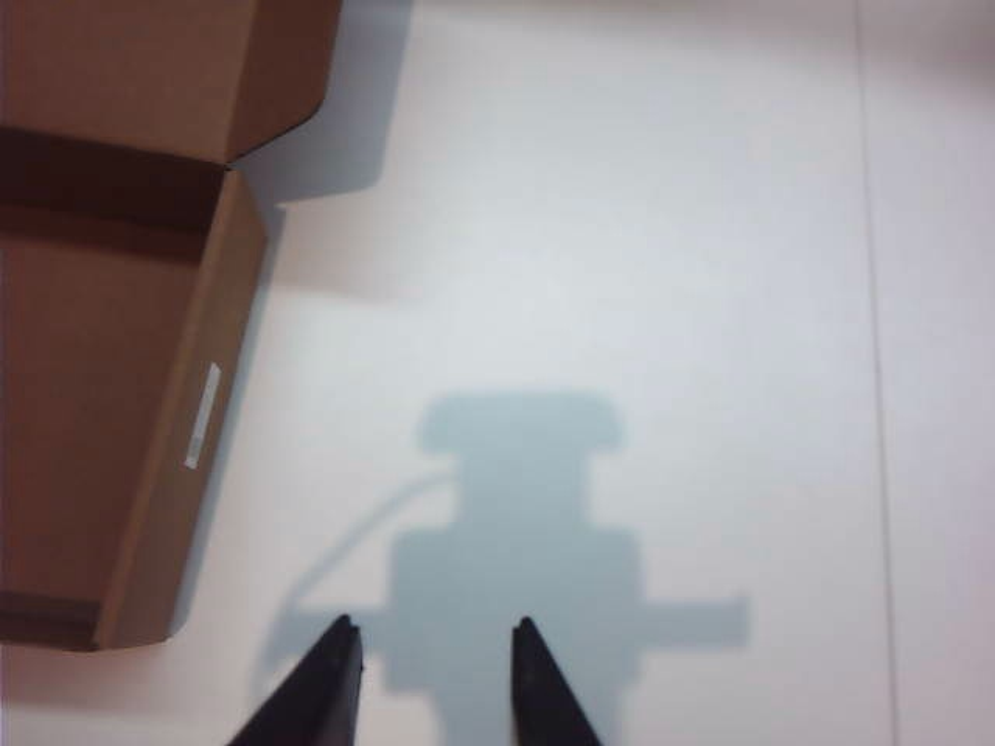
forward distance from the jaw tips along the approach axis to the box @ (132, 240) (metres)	0.256
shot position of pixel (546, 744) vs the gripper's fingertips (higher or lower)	lower
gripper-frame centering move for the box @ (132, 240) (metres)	0.175 to the left; 0.043 down
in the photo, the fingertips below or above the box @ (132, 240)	below
